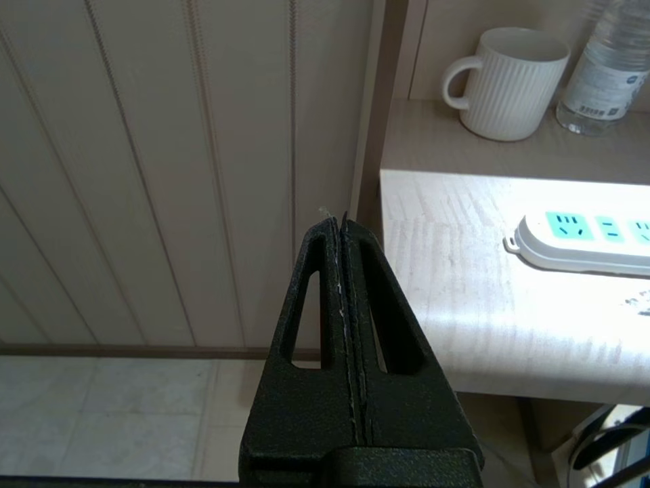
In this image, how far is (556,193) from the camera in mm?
458

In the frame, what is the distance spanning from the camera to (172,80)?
0.582m

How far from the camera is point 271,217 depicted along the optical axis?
760 mm

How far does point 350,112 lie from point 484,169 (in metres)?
0.220

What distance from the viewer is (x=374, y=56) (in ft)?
1.315

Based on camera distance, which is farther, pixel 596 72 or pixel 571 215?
pixel 596 72

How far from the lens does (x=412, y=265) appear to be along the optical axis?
38.4 cm

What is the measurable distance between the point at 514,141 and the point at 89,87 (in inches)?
21.67

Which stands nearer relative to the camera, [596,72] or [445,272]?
[445,272]

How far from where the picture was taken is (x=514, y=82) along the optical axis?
1.525 ft

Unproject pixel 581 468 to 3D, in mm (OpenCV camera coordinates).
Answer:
(542, 473, 952)

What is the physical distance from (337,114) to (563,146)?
28.3 cm

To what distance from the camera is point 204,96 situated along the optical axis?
601 millimetres

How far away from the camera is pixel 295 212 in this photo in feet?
2.471

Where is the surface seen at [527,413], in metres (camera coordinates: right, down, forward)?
(0.476, 0.400, 1.058)

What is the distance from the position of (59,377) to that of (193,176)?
0.699m

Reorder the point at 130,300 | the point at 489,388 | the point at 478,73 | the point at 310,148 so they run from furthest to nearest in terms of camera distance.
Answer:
1. the point at 130,300
2. the point at 310,148
3. the point at 478,73
4. the point at 489,388

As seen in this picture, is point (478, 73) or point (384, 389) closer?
point (384, 389)

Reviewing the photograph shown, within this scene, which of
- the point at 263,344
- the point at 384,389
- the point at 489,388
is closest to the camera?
the point at 384,389

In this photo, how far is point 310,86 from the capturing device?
592 millimetres

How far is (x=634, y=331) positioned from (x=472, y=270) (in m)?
0.126

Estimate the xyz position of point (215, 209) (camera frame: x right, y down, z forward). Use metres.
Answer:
(-0.187, -0.059, 0.746)

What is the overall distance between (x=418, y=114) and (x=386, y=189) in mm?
152
